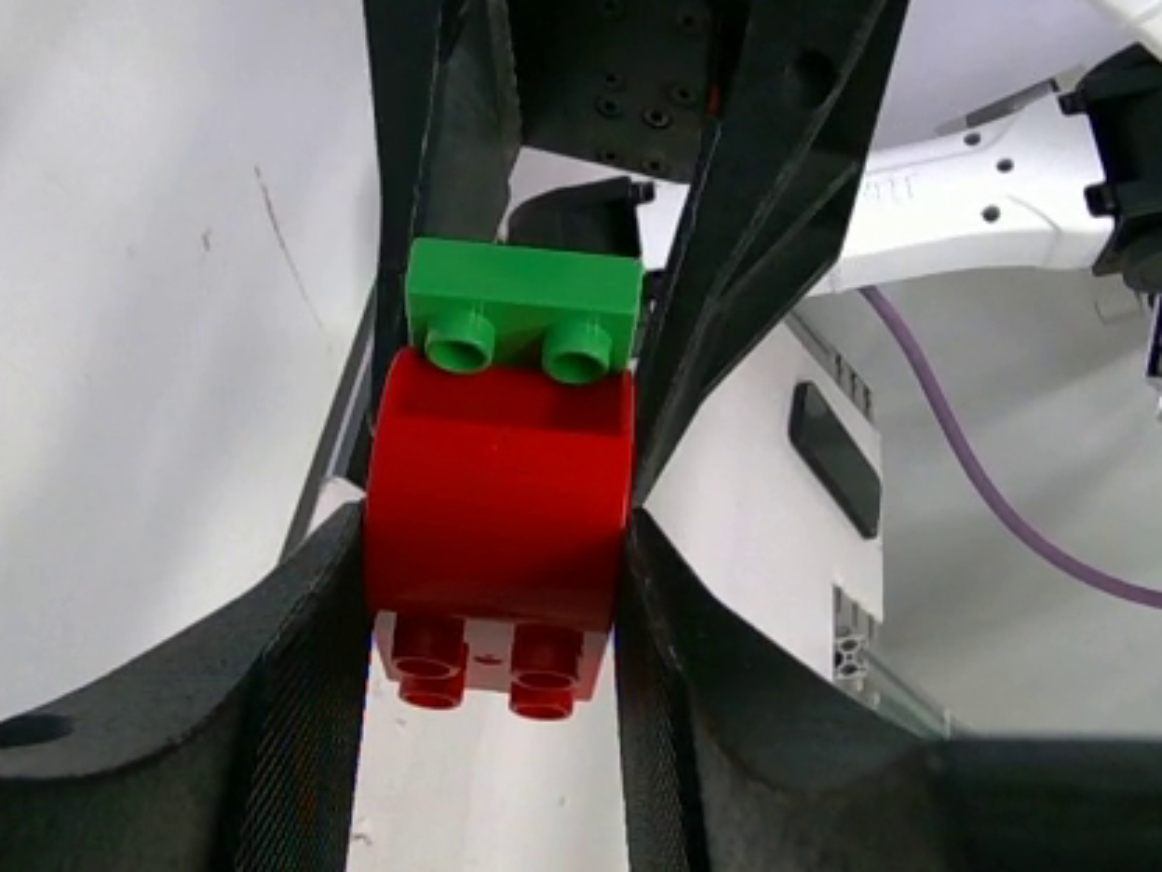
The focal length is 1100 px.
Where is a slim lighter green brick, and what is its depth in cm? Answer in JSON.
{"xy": [481, 303], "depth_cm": 14.1}
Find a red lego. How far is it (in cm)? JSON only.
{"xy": [501, 462], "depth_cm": 13.4}
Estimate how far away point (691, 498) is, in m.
0.78
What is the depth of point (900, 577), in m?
1.44
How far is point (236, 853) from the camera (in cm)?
7.4
